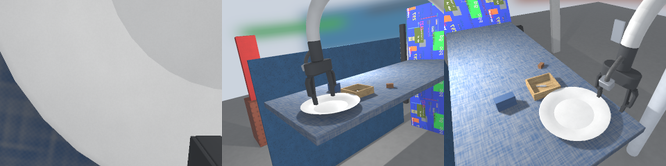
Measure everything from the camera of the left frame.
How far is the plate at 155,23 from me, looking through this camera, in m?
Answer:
Maybe 0.182 meters.
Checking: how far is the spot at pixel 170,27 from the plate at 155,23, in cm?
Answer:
~0.8 centimeters
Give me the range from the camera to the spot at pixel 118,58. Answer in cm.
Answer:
Roughly 18.1 centimeters.
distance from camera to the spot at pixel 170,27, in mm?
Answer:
Approximately 184 millimeters.
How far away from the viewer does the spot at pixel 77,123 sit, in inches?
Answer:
The depth is 6.9 inches.
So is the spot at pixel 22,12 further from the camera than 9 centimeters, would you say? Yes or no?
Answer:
Yes.
